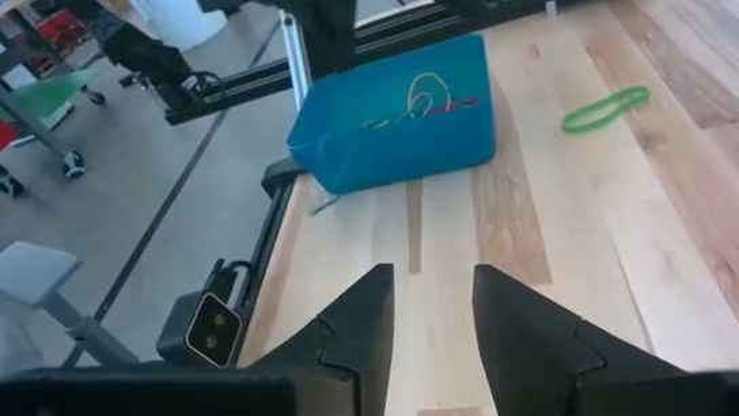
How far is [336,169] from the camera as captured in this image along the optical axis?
0.393 m

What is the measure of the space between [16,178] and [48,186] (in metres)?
0.484

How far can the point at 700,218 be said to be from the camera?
10.70 inches

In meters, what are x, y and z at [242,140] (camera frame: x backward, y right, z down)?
(-2.511, -0.705, -0.377)

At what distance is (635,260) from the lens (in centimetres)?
27.0

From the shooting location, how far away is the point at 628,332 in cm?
24.2

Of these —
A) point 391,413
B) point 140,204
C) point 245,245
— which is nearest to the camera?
point 391,413

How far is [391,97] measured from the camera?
1.529ft

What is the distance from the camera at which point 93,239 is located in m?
2.337

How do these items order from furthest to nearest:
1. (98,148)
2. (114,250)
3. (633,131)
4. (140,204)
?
(98,148) > (140,204) > (114,250) > (633,131)

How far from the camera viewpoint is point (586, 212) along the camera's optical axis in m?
0.309

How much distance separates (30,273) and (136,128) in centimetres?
285.9

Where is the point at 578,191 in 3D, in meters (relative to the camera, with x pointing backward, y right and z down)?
(-0.325, 0.158, -0.013)

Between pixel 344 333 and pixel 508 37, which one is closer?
pixel 344 333

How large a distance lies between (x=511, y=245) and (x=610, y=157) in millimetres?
112

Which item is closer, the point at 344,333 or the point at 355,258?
the point at 344,333

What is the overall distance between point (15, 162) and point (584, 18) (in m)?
4.434

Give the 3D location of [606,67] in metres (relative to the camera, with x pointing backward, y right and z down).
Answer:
(-0.414, 0.230, -0.137)

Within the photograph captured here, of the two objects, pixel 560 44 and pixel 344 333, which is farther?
pixel 560 44

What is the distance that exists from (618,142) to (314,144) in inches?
9.77

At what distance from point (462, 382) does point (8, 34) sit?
13.679 ft

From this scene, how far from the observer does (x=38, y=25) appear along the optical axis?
3.367 m

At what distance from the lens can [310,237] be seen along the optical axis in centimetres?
40.4
